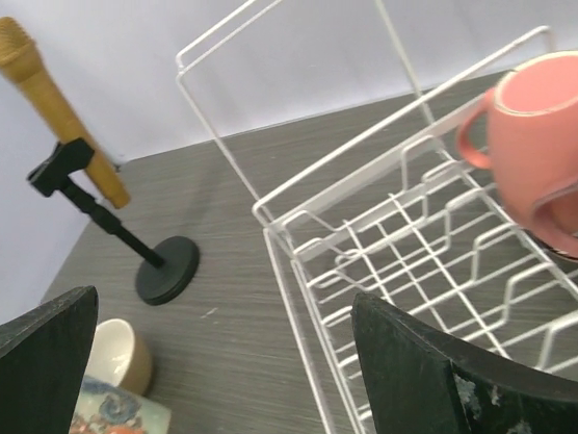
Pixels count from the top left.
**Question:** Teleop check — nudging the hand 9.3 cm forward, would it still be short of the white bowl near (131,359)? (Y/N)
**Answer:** Y

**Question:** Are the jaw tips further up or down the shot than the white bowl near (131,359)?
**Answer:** In the shot, the jaw tips appear further up.

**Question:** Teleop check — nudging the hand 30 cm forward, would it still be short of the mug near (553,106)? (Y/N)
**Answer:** N

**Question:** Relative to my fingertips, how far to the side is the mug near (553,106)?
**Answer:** My estimate is 19.2 cm to the right.

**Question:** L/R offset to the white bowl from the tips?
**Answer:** Around 10.6 cm to the left.

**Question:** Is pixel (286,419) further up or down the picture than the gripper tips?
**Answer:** In the picture, pixel (286,419) appears further down.

